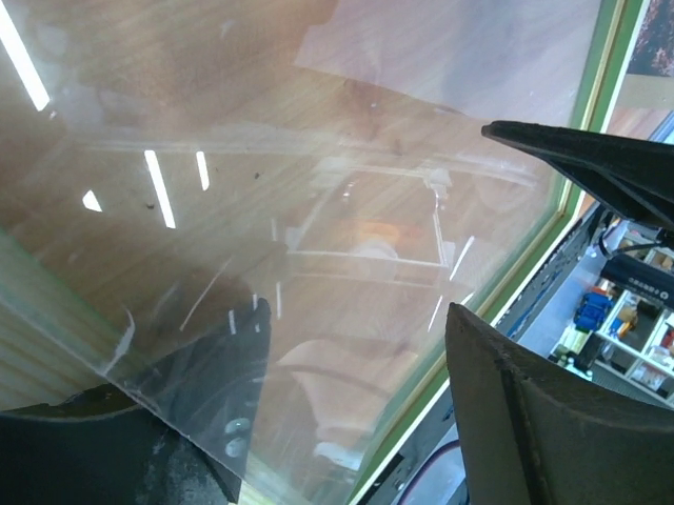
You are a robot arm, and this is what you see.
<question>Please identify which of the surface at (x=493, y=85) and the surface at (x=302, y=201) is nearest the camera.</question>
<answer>the surface at (x=302, y=201)</answer>
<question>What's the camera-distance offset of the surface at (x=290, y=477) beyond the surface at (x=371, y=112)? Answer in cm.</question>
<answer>9.0 centimeters</answer>
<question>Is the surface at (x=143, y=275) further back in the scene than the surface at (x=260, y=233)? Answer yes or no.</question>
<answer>no</answer>
